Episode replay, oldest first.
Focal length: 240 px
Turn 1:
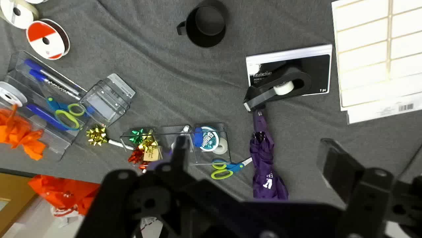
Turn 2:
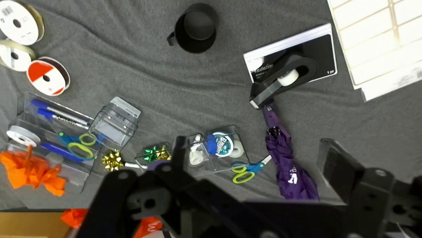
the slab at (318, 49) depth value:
55.6 cm.
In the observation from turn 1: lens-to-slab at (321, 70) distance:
59.0 cm.
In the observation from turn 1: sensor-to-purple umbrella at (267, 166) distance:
76.2 cm.
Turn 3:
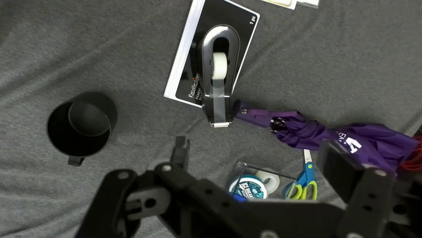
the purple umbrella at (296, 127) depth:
50.1 cm.
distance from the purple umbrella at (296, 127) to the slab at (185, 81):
24.7 cm.
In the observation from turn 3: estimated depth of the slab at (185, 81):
44.1 cm.
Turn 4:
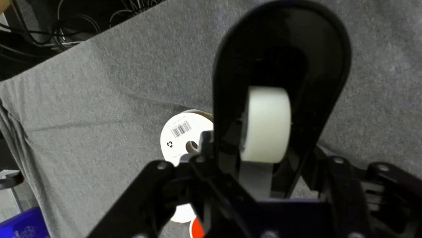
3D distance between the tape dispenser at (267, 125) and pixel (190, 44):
23.9 cm.
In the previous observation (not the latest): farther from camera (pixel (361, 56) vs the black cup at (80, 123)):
Pixel (361, 56).
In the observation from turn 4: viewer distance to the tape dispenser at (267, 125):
12.0 cm.
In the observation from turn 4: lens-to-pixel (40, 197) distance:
52.4 cm.
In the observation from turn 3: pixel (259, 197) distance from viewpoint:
52.2 cm.
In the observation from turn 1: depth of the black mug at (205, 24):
56.0 cm.
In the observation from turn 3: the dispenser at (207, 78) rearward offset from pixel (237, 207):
31.3 cm.
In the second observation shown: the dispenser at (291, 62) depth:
51.2 cm.
